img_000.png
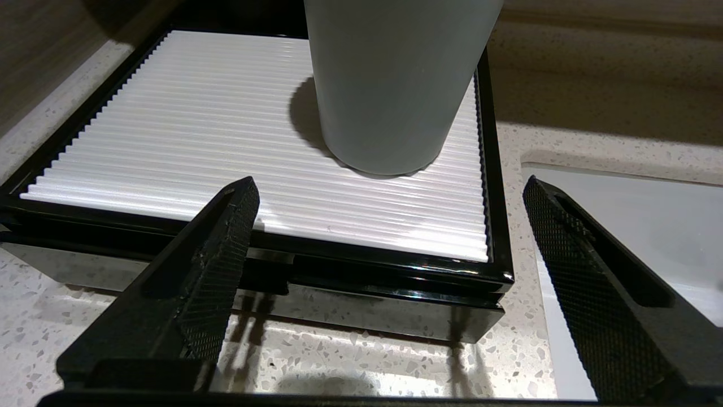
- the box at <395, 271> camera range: 13.6 cm.
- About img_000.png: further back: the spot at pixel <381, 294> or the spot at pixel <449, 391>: The spot at pixel <449, 391>.
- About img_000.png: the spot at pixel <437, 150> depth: 16.3 cm.
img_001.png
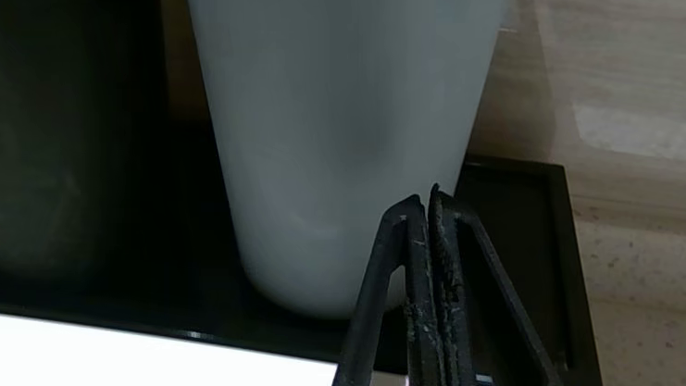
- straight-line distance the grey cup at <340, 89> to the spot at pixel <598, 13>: 12.8 cm.
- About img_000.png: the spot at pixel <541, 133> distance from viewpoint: 28.2 cm.
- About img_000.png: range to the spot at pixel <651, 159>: 27.0 cm.
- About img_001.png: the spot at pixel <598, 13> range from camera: 20.5 cm.
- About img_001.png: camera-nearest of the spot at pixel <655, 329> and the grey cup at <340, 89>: The grey cup at <340, 89>.
